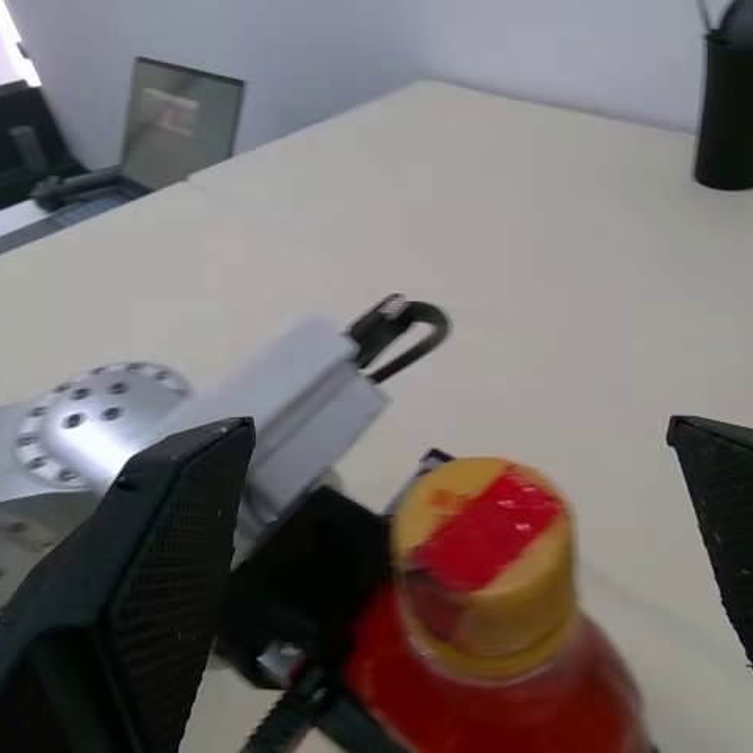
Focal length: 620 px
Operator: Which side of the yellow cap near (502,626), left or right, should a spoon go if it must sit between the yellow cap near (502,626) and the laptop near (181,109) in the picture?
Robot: left
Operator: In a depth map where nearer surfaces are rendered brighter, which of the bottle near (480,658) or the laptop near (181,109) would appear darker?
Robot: the laptop
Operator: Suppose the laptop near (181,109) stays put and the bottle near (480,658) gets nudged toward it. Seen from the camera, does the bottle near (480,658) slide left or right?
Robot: left
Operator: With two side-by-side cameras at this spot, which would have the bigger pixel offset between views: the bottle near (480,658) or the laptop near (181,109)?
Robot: the bottle
